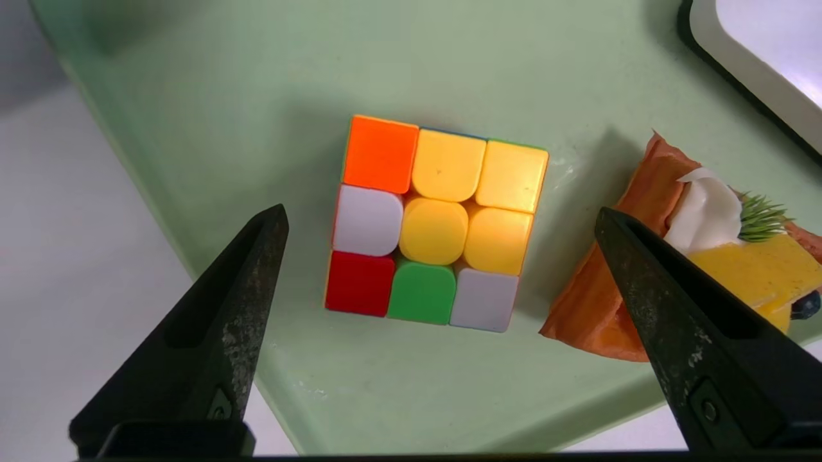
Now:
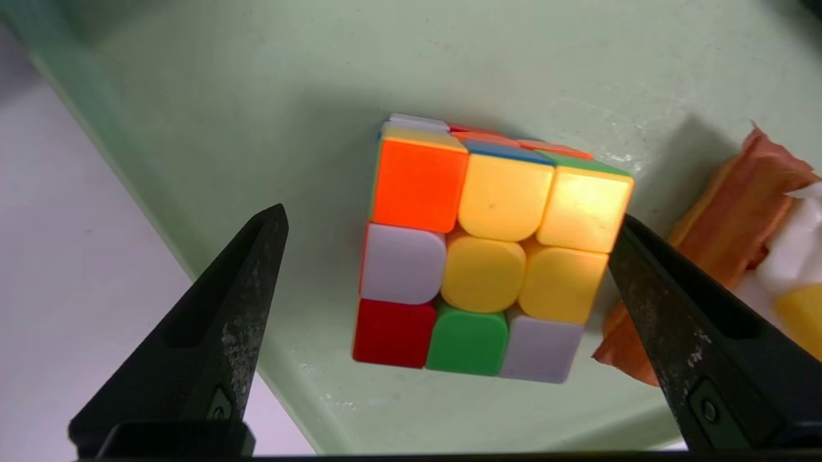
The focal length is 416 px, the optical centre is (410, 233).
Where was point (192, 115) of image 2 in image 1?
[193, 117]
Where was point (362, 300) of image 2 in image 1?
[334, 252]
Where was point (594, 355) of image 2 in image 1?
[541, 331]
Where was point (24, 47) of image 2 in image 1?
[54, 56]
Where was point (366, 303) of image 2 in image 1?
[337, 254]
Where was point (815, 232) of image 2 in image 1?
[702, 210]
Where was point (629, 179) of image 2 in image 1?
[545, 154]
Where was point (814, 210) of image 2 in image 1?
[699, 191]
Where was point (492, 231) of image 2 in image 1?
[439, 193]
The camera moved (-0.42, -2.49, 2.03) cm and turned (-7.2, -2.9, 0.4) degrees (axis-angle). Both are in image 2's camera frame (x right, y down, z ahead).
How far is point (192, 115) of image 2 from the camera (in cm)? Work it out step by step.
In image 1: (193, 117)
Lens distortion: small
Corrected for the turn = (193, 117) rotated by (7.2, 2.9, -0.4) degrees = (209, 64)
Shift in y = 64 − 115 = -51 px
Pixels from centre = 64 − 233 = -169 px
Depth = (focal length × move down − pixels from centre × move ahead) / shift = (416 × (-2.49) − (-169) × 2.03) / (-51) = (-1035.84 − (-343.07)) / (-51) = -692.77 / (-51) = 13.6 cm
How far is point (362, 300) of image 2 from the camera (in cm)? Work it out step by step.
In image 1: (334, 252)
Lens distortion: small
Corrected for the turn = (334, 252) rotated by (7.2, 2.9, -0.4) degrees = (355, 200)
Shift in y = 200 − 300 = -100 px
Pixels from centre = 200 − 233 = -33 px
Depth = (focal length × move down − pixels from centre × move ahead) / shift = (416 × (-2.49) − (-33) × 2.03) / (-100) = (-1035.84 − (-66.99)) / (-100) = -968.85 / (-100) = 9.7 cm
